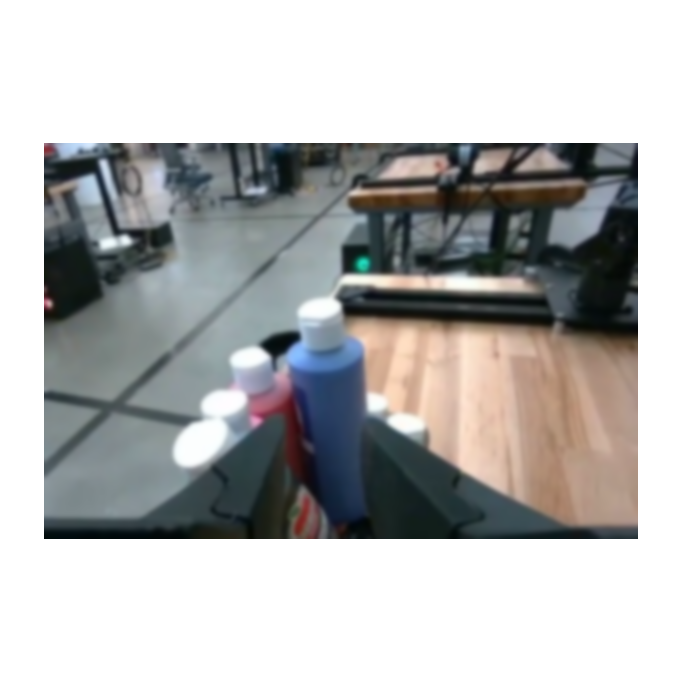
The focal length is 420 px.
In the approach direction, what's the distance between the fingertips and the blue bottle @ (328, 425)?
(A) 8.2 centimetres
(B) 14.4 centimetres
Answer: (B) 14.4 centimetres
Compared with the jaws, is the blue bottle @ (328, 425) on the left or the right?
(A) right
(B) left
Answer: (A) right
